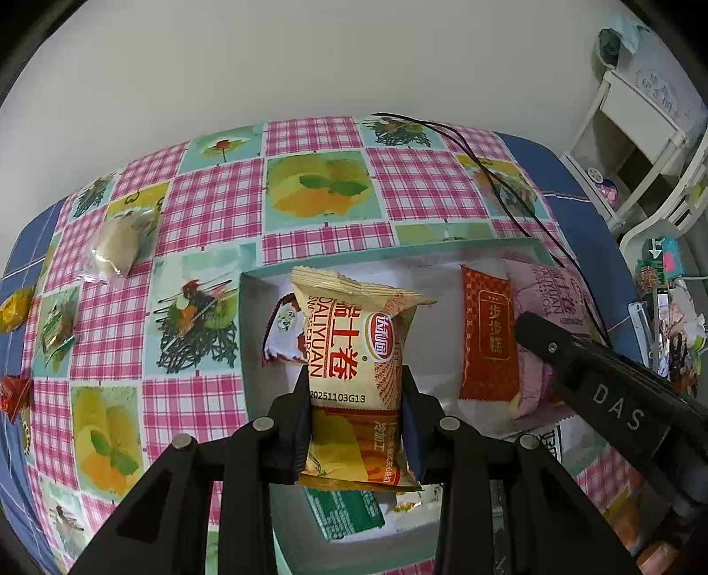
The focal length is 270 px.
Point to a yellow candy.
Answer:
(16, 307)

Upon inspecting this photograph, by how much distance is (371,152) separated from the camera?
300 mm

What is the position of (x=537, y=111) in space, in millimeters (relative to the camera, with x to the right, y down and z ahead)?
(364, -378, 337)

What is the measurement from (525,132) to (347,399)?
59.6cm

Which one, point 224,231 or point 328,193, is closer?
point 224,231

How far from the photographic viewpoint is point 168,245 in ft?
0.761

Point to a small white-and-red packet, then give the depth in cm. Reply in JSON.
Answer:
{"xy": [283, 331], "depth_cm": 18.0}

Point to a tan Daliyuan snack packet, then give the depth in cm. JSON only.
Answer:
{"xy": [354, 353], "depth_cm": 9.6}

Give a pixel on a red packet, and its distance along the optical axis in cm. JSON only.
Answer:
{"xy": [488, 340], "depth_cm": 20.2}

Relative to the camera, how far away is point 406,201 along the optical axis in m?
0.269

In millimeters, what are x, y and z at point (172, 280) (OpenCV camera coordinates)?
(-173, -22, 219)

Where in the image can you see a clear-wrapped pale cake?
(117, 243)

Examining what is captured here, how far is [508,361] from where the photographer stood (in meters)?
0.196

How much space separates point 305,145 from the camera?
298 millimetres

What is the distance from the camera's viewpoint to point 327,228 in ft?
0.822

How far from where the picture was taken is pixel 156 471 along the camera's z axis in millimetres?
48

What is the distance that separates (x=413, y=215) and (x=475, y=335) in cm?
13.6

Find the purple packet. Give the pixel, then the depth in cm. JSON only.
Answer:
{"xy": [552, 300], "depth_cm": 11.9}

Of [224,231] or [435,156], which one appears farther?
[435,156]

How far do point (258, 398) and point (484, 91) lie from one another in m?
0.530

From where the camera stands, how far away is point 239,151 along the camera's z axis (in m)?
0.290

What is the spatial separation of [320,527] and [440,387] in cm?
13.5

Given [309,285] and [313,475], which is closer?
[313,475]
